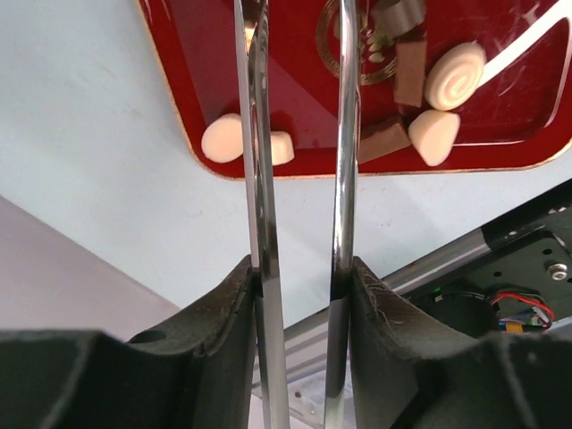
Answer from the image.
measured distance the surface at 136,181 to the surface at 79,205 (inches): 2.8
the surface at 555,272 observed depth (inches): 11.5
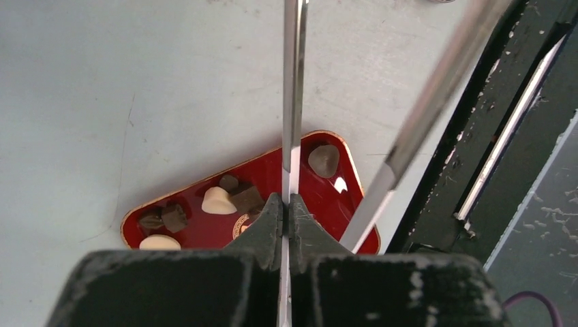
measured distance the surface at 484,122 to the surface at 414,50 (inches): 4.6
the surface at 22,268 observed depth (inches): 12.0
